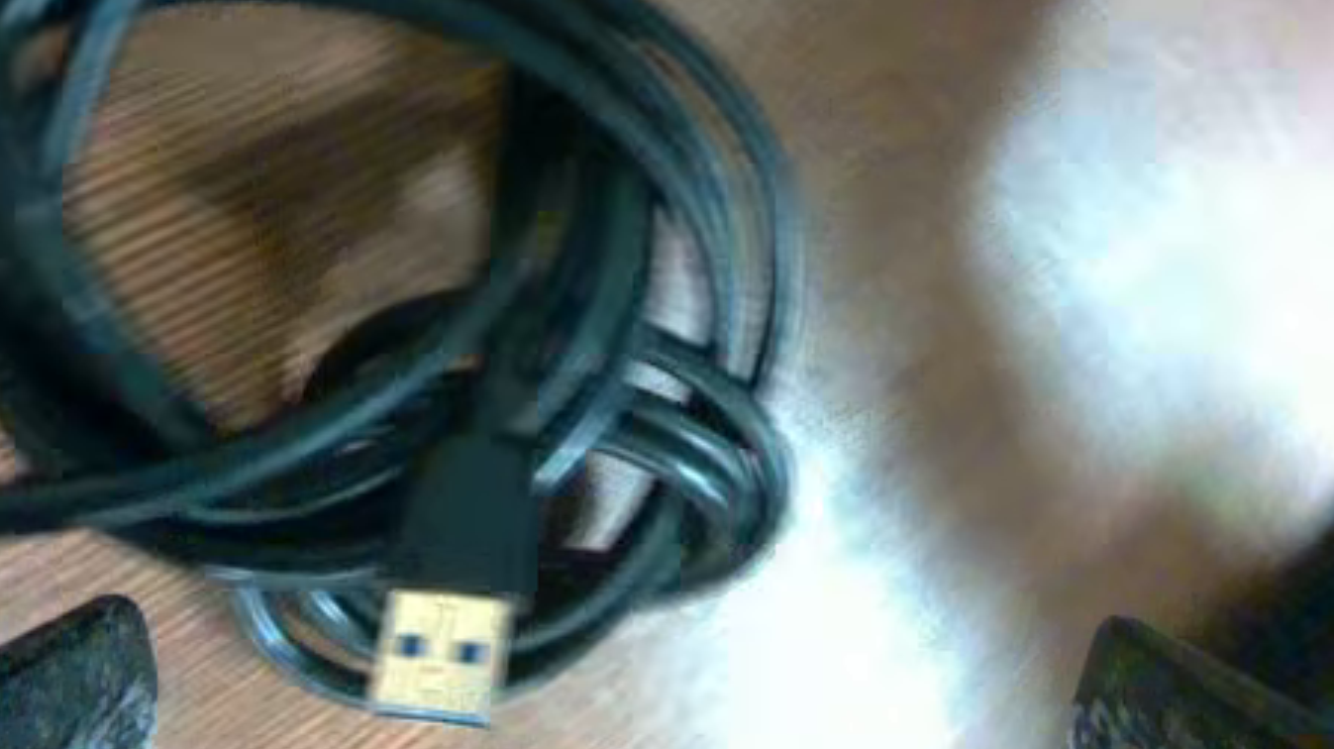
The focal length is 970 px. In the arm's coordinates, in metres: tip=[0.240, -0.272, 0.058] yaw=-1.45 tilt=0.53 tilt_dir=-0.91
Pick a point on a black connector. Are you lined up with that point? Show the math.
Black connector: at (464, 560)
Where the gripper would land: (431, 447)
Gap right in the image: about -0.012 m (as if seen from straight overhead; perspective puts the point's pixel right of the landing spot)
Gap up in the image: about 0.008 m (as if seen from straight overhead; perspective puts the point's pixel below the landing spot)
Image right, in the arm's axes = (cos(yaw), sin(yaw)) = (cos(-1.45), sin(-1.45)) = (0.121, -0.993)
Image up, in the arm's axes = (-sin(yaw), cos(yaw)) = (0.993, 0.121)
Move = gap right * image right + gap up * image up = -0.012 * (0.121, -0.993) + 0.008 * (0.993, 0.121) = (0.006, 0.013) m
Goal = tip + move = (0.240, -0.272) + (0.006, 0.013) = (0.246, -0.259) m
Length of the move = sqrt(0.006^2 + 0.013^2) = 0.014 m
Lined up (within 0.02 m)? 0.014 < 0.02, so yes
